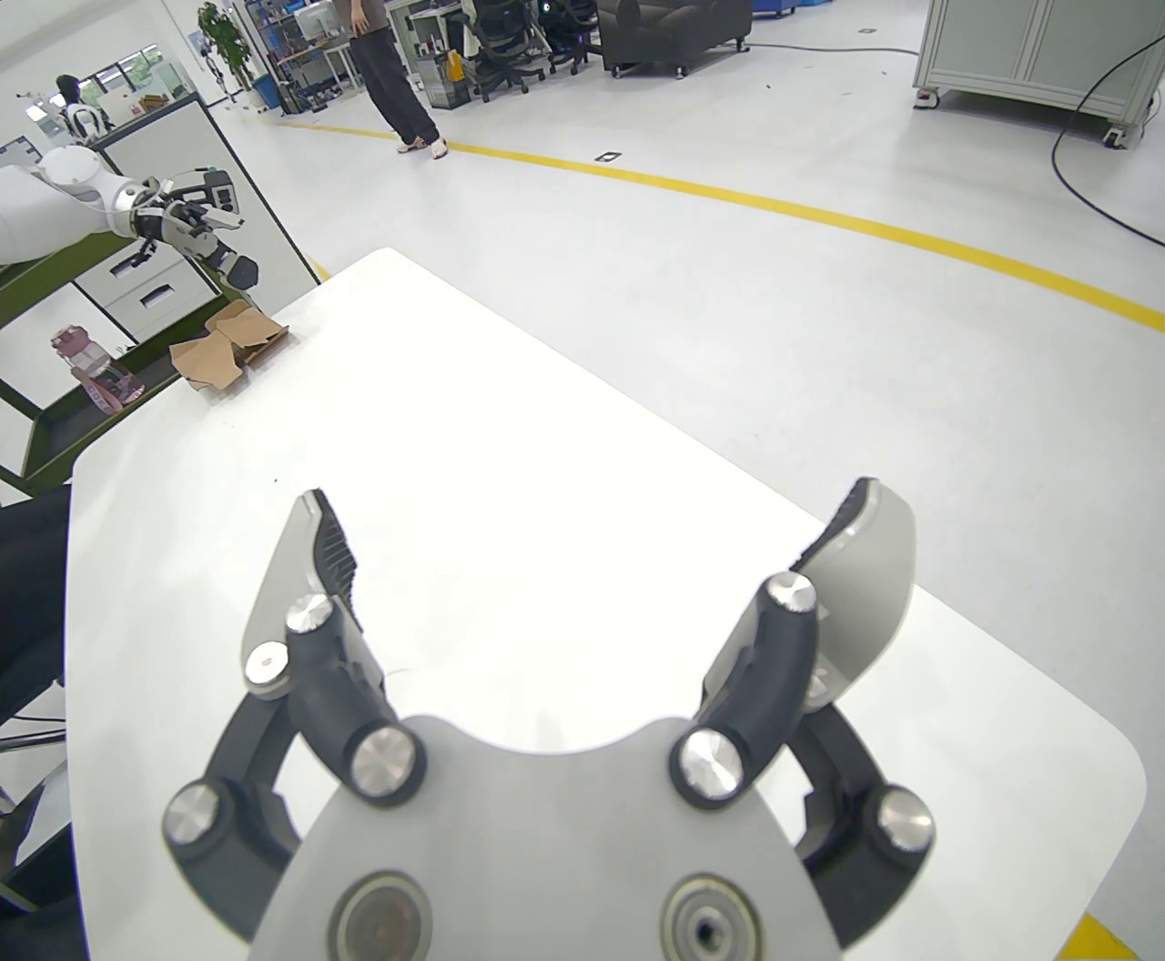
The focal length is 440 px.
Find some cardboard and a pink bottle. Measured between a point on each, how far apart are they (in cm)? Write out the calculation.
Cardboard: pixel (240, 335), depth ≈ 59.8 cm
Pink bottle: pixel (127, 389), depth ≈ 95.1 cm
Offset in the image plane ≈ 58.7 cm
Depth offset = 95.1 − 59.8 = 35.3 cm
Distance = √(offset in the image plane² + depth offset²) = √(58.7² + 35.3²) = 68.5 cm
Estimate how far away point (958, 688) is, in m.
0.23
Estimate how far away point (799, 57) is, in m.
2.85
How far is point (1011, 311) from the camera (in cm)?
117.7
